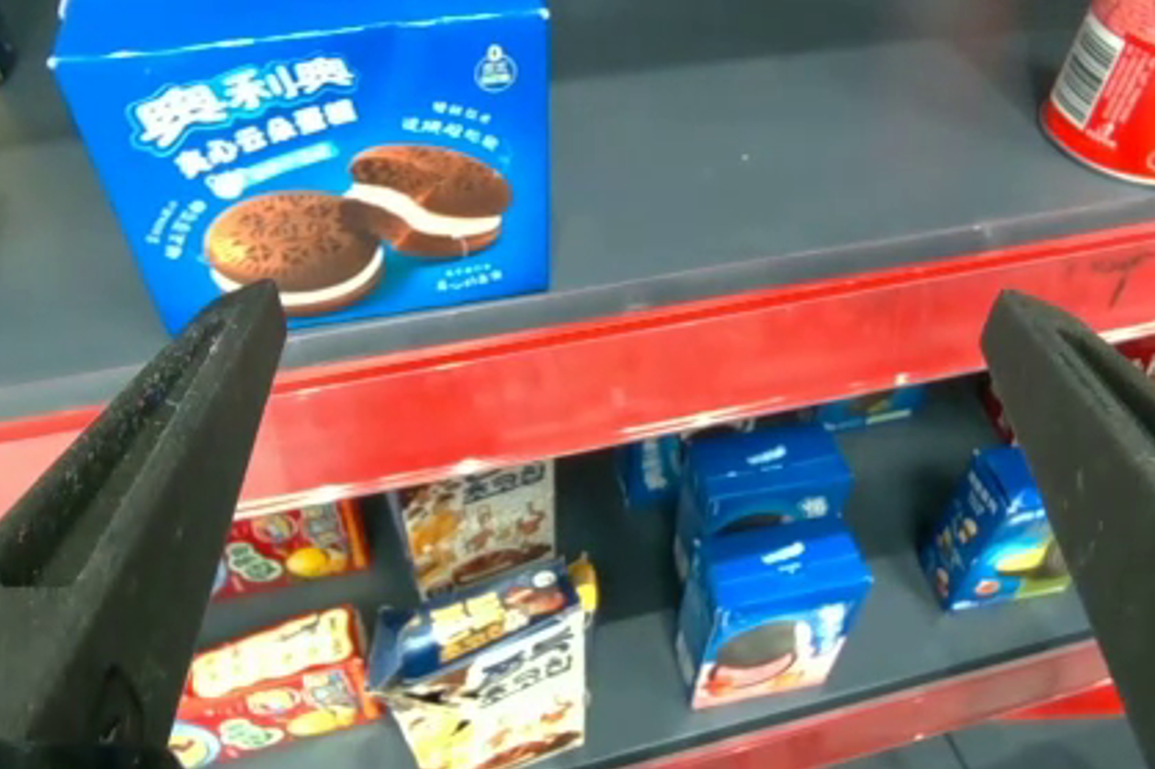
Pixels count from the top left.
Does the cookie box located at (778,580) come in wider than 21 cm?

no

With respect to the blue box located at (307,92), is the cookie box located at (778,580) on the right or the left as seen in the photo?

right

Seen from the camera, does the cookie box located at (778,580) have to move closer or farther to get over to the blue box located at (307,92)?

closer

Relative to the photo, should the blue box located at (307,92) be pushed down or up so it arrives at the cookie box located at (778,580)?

down

